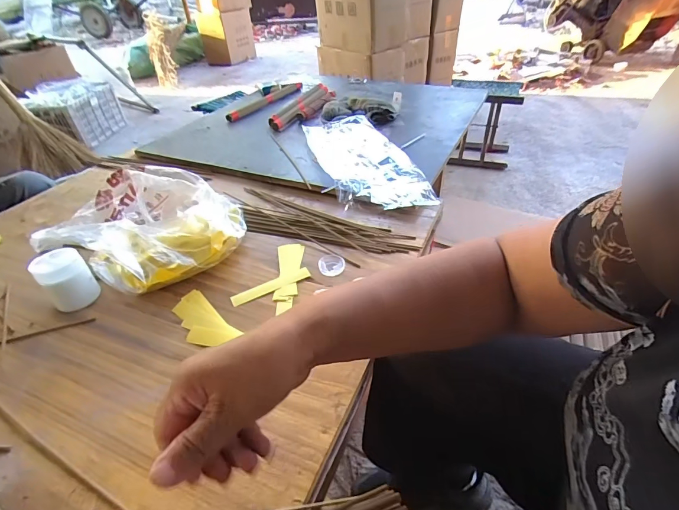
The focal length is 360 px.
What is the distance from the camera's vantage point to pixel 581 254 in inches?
9.07

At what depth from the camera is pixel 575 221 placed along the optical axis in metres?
0.24

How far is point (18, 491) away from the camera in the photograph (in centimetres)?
31.7

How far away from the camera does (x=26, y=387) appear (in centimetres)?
40.2

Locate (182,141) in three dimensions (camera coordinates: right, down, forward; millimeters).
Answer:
(-382, -275, 886)

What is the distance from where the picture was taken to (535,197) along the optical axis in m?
1.41

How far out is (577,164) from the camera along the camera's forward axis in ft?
5.18

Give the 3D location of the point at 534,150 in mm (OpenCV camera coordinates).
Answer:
(915, -490, 1711)

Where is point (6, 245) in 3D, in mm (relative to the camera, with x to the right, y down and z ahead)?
(-562, -17, 616)

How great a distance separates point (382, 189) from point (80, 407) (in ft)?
1.66

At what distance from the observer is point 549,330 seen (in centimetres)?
29.8

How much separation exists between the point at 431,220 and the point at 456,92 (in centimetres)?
62.5

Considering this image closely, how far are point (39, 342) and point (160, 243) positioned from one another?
182mm

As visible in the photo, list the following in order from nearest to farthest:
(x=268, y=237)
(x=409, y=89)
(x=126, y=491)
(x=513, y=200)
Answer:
1. (x=126, y=491)
2. (x=268, y=237)
3. (x=409, y=89)
4. (x=513, y=200)

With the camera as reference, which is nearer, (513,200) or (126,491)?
(126,491)

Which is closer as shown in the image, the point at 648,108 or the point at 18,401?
the point at 18,401

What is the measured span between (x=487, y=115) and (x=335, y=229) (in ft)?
4.33

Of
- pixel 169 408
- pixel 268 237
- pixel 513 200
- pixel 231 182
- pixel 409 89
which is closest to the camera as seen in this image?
pixel 169 408

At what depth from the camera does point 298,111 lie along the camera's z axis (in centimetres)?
95.0

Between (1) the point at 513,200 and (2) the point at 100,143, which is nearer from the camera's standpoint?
(1) the point at 513,200

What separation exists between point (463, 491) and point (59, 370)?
61.0 centimetres

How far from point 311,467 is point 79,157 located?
6.658ft

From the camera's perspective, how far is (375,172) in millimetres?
684
